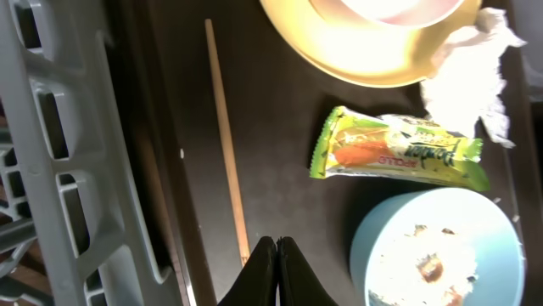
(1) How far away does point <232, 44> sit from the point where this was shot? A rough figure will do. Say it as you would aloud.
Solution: twenty centimetres
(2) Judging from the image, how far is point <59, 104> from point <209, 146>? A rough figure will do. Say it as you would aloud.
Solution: nine centimetres
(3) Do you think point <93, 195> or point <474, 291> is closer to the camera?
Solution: point <93, 195>
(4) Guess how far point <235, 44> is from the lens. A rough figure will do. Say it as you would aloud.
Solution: twenty centimetres
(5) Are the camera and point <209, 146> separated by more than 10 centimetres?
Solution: yes
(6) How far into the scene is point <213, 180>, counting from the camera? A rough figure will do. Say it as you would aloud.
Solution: nineteen centimetres
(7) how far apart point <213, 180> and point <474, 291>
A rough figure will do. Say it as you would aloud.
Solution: twenty-one centimetres
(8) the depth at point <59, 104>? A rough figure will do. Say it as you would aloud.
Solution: twelve centimetres
